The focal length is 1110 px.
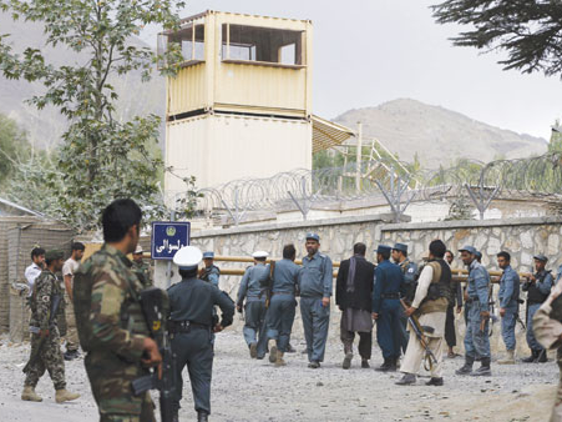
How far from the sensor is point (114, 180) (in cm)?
1561

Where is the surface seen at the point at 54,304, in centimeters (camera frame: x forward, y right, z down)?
(1060, -218, 89)

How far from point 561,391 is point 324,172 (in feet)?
44.0

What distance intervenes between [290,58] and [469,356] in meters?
21.7

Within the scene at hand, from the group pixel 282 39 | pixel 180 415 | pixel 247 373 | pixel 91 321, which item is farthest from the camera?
pixel 282 39

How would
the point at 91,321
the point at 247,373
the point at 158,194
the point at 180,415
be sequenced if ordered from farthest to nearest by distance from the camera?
the point at 158,194, the point at 247,373, the point at 180,415, the point at 91,321

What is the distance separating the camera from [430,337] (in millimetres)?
12110

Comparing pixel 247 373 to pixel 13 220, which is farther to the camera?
pixel 13 220

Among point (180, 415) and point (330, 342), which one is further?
point (330, 342)

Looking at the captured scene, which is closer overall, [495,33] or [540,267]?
[540,267]

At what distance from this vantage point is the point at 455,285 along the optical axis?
1551 centimetres

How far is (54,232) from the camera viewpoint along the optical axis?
18.4m

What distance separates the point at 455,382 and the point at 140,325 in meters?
8.14

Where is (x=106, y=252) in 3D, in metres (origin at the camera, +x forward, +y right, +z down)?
(5.12, -0.81, 0.19)

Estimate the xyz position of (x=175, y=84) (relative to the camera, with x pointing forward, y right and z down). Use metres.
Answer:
(35.31, -3.38, -4.04)

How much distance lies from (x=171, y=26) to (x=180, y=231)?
3.97 metres

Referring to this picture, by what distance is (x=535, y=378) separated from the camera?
12.9 meters

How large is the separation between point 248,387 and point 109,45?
5446 mm

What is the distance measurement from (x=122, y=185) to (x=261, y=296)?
2528 millimetres

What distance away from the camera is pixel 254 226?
860 inches

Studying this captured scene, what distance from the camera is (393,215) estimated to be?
18.4 metres

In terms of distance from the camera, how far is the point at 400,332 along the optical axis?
14.6 m

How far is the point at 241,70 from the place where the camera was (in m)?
33.7
